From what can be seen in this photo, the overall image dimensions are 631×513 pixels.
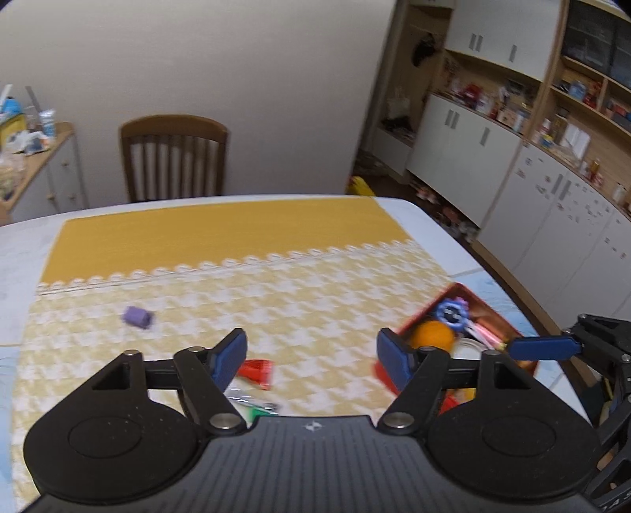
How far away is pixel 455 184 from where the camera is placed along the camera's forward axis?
7.103ft

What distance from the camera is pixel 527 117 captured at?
4.993 feet

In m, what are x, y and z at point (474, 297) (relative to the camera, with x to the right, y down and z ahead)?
(0.238, 0.051, 0.388)

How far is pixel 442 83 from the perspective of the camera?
211.0cm

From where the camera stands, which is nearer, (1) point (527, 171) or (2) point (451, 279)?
(2) point (451, 279)

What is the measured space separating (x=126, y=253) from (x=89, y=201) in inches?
36.10

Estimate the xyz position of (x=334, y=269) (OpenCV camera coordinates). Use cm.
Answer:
(3.4, 1.0, 46.4)

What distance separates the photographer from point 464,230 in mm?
2178

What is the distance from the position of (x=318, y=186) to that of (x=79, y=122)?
1.157 metres

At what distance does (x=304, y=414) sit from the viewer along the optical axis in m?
0.281

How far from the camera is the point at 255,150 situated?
1186 millimetres

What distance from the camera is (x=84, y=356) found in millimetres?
258

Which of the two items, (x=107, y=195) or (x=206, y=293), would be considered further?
(x=107, y=195)

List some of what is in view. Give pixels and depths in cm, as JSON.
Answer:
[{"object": "orange ball", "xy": [432, 336], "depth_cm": 32.4}, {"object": "red box", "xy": [473, 296], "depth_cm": 38.8}, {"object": "wooden chair", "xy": [174, 158], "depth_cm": 102.0}, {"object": "red wrapper", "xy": [258, 371], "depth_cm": 29.3}, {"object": "blue gear toy", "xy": [452, 312], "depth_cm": 35.8}, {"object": "yellow checked mat", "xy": [221, 284], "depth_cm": 39.4}]

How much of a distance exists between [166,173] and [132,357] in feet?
3.746

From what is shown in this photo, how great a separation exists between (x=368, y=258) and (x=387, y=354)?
1.257 ft

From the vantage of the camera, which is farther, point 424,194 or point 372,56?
point 424,194

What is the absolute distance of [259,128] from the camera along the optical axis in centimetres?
112.7
